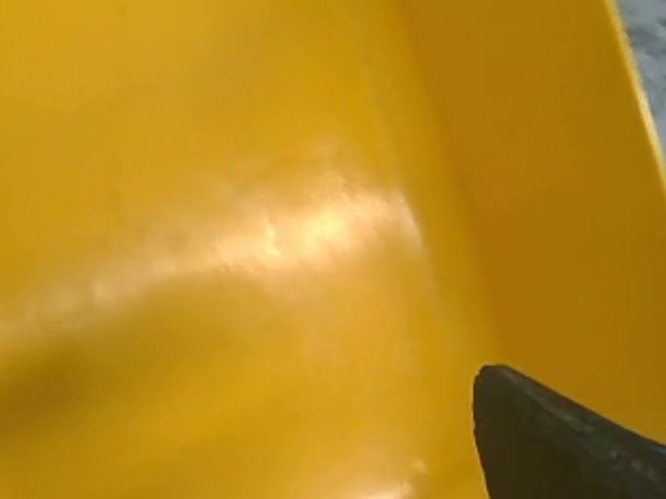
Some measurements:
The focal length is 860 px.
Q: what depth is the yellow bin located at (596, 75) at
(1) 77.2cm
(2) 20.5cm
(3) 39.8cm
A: (2) 20.5cm
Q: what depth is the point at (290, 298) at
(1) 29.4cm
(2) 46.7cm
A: (1) 29.4cm
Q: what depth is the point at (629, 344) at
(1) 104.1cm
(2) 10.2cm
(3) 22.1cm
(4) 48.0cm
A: (3) 22.1cm
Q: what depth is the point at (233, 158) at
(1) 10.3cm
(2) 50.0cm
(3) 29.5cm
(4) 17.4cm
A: (3) 29.5cm
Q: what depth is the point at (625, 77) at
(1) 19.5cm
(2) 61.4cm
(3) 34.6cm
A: (1) 19.5cm
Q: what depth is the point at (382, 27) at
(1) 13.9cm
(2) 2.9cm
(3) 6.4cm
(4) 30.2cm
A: (4) 30.2cm
